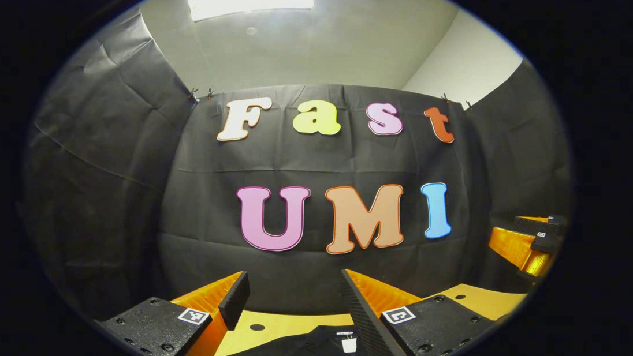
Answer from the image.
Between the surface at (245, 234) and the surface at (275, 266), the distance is 7.3 inches.
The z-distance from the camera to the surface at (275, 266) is 24.0 inches.
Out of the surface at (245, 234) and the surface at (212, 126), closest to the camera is the surface at (245, 234).
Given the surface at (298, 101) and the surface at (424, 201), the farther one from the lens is the surface at (298, 101).
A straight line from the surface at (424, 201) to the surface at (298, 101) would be 33.4 inches long.
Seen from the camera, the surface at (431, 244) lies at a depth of 23.6 inches.
